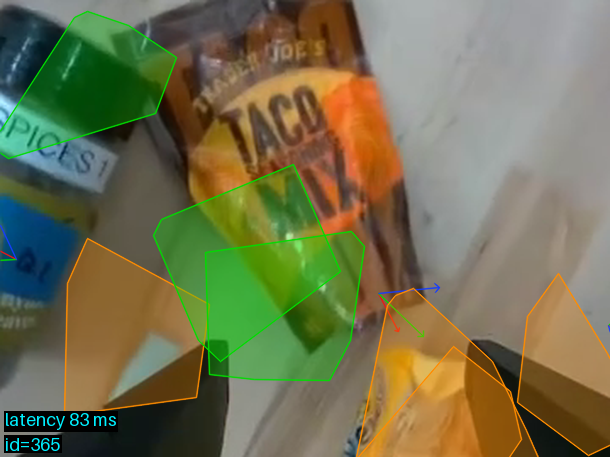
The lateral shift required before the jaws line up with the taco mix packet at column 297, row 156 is 1.2 cm to the left.
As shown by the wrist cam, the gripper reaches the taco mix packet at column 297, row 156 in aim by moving up.
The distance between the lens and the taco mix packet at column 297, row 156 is 17.1 cm.
